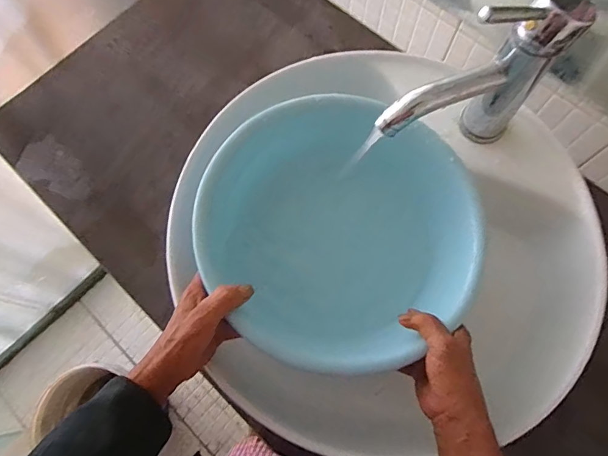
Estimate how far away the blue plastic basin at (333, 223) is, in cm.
46.0
